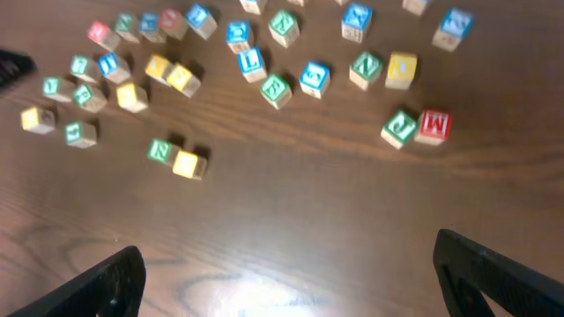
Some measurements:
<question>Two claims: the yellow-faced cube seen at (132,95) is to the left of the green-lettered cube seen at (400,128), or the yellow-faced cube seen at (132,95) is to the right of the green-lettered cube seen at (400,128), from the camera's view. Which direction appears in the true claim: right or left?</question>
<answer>left</answer>
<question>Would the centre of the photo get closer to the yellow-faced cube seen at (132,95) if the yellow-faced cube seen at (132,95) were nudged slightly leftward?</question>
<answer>no</answer>
